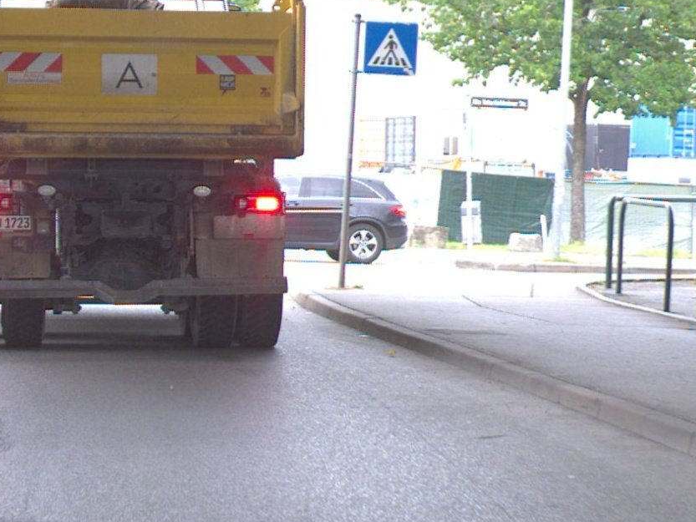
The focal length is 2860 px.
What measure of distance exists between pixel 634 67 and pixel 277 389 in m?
44.1

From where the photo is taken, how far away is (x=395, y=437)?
1564 centimetres

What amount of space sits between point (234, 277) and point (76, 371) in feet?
6.58

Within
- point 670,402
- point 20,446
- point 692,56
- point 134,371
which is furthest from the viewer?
point 692,56

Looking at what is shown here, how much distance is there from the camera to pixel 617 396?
55.4ft

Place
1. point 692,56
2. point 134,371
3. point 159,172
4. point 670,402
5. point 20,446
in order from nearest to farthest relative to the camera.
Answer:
1. point 20,446
2. point 670,402
3. point 134,371
4. point 159,172
5. point 692,56

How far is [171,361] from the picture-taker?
20943 millimetres

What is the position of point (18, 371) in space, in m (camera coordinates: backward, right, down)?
(-19.98, -2.27, 0.76)

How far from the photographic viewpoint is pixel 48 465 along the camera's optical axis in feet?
46.3

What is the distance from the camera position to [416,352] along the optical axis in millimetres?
22201

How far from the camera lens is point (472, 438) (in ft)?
50.9

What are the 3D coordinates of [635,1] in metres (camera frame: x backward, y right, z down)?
(-61.80, 6.22, -5.59)

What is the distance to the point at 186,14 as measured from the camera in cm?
2563

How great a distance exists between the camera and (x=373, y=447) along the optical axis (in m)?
15.1

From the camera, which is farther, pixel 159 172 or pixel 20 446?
pixel 159 172

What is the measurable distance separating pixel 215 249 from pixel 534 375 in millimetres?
3386

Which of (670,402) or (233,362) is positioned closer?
(670,402)

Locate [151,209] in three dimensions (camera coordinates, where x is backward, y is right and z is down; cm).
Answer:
(-2102, -143, -37)

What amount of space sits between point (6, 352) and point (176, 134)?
2278 mm

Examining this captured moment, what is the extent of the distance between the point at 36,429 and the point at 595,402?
3.37 m

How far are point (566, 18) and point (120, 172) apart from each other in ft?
135

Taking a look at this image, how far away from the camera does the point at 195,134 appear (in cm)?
2070

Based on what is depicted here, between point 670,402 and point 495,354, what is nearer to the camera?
point 670,402
